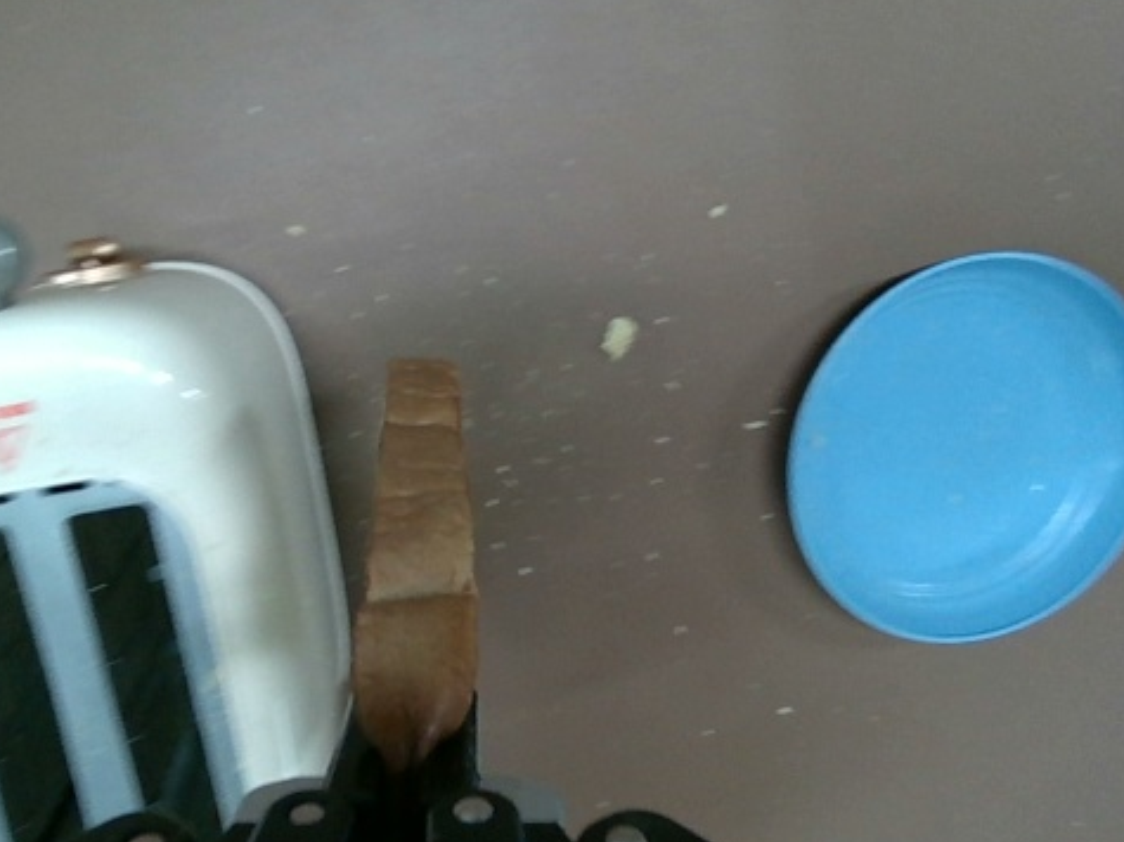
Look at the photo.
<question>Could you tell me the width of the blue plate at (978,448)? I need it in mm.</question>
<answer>198 millimeters</answer>
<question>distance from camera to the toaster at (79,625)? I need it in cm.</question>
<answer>27.2 centimeters</answer>
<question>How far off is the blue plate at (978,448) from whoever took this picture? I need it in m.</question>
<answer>0.466 meters</answer>
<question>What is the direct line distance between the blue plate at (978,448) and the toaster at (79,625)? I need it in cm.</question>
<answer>42.6 centimeters</answer>
